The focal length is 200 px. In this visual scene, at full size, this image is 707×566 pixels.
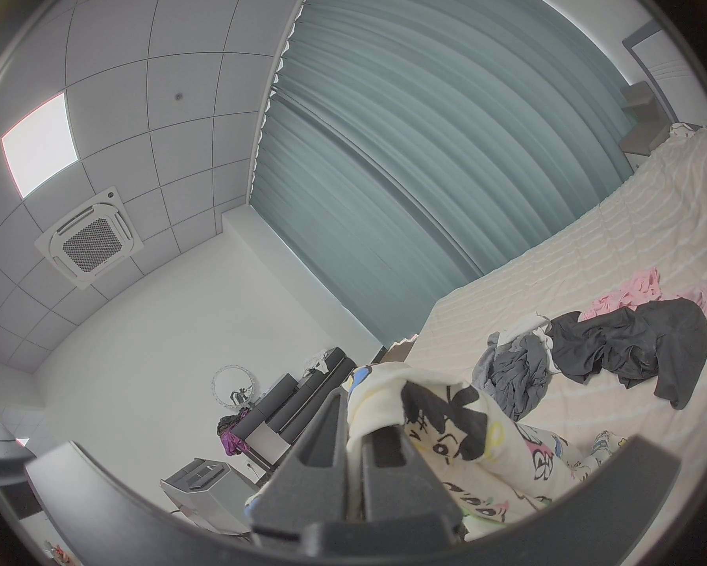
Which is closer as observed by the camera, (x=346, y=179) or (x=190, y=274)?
(x=346, y=179)

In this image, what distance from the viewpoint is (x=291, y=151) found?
70.68 inches

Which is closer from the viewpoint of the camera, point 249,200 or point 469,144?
point 469,144

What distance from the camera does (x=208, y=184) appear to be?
6.256 feet

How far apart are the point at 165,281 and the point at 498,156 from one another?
3.61 metres

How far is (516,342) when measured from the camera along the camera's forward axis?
0.49 m

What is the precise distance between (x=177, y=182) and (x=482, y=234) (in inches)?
110.31

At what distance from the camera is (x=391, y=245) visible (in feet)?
5.82

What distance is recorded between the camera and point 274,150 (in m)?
1.91

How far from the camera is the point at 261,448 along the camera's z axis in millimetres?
1760

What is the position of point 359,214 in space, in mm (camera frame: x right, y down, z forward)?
(61, -613, 1786)

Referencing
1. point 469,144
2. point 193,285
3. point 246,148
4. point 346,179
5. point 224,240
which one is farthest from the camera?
point 224,240

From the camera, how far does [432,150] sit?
45.48 inches

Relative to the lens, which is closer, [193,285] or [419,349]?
[419,349]

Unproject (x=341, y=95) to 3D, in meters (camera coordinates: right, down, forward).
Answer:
(-0.086, -1.448, 1.227)

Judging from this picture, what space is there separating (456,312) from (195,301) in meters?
2.83

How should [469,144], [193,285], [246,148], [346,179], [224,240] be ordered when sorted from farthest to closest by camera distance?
[224,240], [193,285], [246,148], [346,179], [469,144]

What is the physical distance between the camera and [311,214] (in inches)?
83.86

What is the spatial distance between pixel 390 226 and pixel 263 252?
1728mm

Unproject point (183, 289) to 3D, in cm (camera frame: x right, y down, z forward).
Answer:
(-221.3, 8.8, 216.3)

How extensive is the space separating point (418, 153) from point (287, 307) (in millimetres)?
2270

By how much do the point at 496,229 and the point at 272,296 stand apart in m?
2.59

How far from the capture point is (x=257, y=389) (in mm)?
2091
